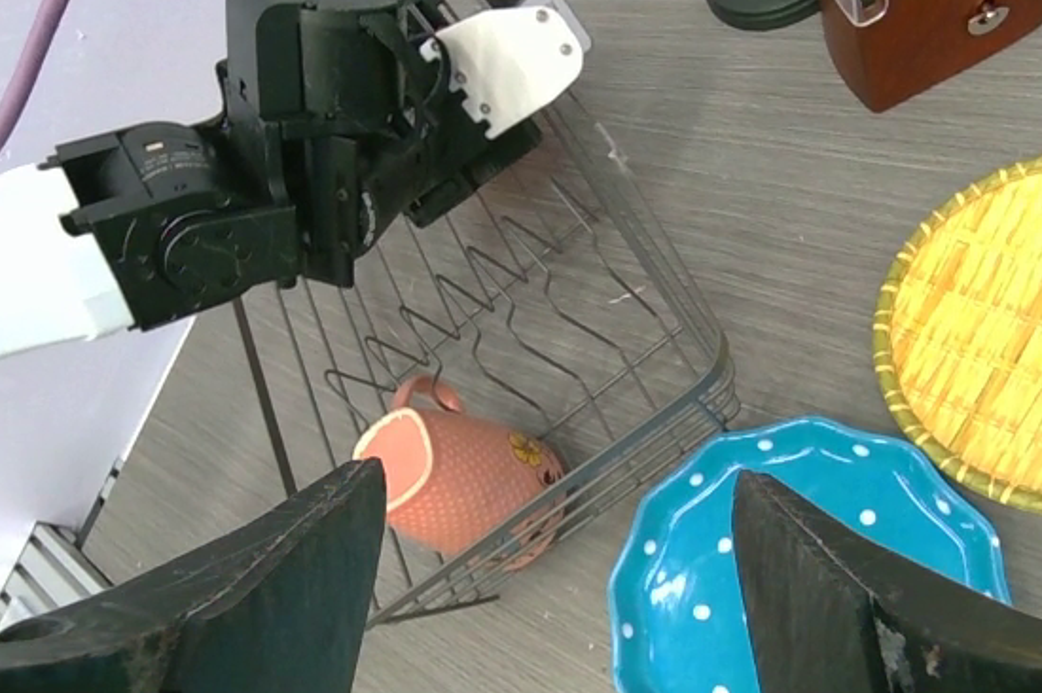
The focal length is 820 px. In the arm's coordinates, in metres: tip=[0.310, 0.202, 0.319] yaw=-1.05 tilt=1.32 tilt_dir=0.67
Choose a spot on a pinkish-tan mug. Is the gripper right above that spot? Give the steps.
Pinkish-tan mug: pixel (472, 468)
Spot straight below the gripper: (874, 639)
Offset right in the image ≈ -0.162 m
Offset up in the image ≈ 0.081 m
Image right, in the arm's axes = (cos(yaw), sin(yaw)) = (cos(-1.05), sin(-1.05)) = (0.498, -0.867)
Image up, in the arm's axes = (-sin(yaw), cos(yaw)) = (0.867, 0.498)
Move = offset right × image right + offset up × image up = -0.162 × (0.498, -0.867) + 0.081 × (0.867, 0.498) = (-0.010, 0.181) m
Goal = tip + move = (0.310, 0.202) + (-0.010, 0.181) = (0.300, 0.383) m
Distance to move = √((-0.010)² + 0.181²) = 0.181 m
Lined up (within 0.02 m)? 0.181 ≥ 0.02, so no
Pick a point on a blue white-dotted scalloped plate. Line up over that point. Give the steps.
Blue white-dotted scalloped plate: pixel (868, 478)
Spot straight below the gripper: (874, 639)
Offset right in the image ≈ 0.010 m
Offset up in the image ≈ 0.075 m
Image right, in the arm's axes = (cos(yaw), sin(yaw)) = (cos(-1.05), sin(-1.05)) = (0.498, -0.867)
Image up, in the arm's axes = (-sin(yaw), cos(yaw)) = (0.867, 0.498)
Move = offset right × image right + offset up × image up = 0.010 × (0.498, -0.867) + 0.075 × (0.867, 0.498) = (0.070, 0.029) m
Goal = tip + move = (0.310, 0.202) + (0.070, 0.029) = (0.380, 0.231) m
Distance to move = √(0.070² + 0.029²) = 0.076 m
Already lined up (within 0.02 m)? 0.076 ≥ 0.02, so no
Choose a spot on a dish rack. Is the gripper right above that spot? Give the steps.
Dish rack: pixel (533, 302)
Spot straight below the gripper: (874, 639)
Offset right in the image ≈ -0.192 m
Offset up in the image ≈ 0.231 m
Image right, in the arm's axes = (cos(yaw), sin(yaw)) = (cos(-1.05), sin(-1.05)) = (0.498, -0.867)
Image up, in the arm's axes = (-sin(yaw), cos(yaw)) = (0.867, 0.498)
Move = offset right × image right + offset up × image up = -0.192 × (0.498, -0.867) + 0.231 × (0.867, 0.498) = (0.105, 0.282) m
Goal = tip + move = (0.310, 0.202) + (0.105, 0.282) = (0.415, 0.484) m
Distance to move = √(0.105² + 0.282²) = 0.301 m
Lined up (within 0.02 m)? 0.301 ≥ 0.02, so no
